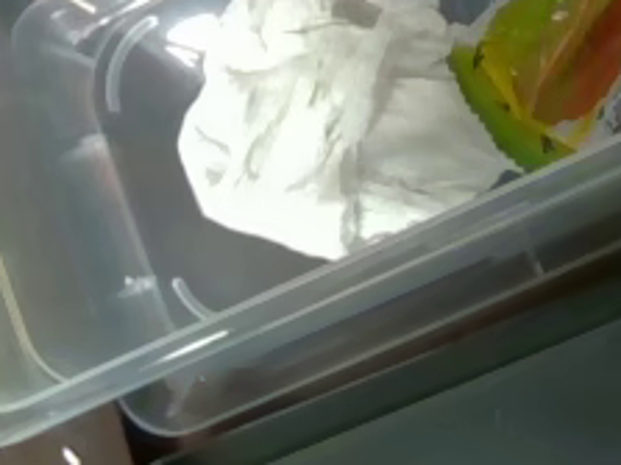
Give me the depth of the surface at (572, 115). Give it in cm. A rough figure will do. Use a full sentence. The camera's distance to the surface at (572, 115) comes out to 22 centimetres.
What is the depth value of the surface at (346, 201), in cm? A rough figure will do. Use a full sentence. The camera sees the surface at (346, 201) at a depth of 23 centimetres.
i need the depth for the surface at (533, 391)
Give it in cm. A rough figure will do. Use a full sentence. The surface at (533, 391) lies at roughly 24 centimetres from the camera.
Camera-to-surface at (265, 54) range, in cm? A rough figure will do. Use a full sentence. The camera sees the surface at (265, 54) at a depth of 23 centimetres.
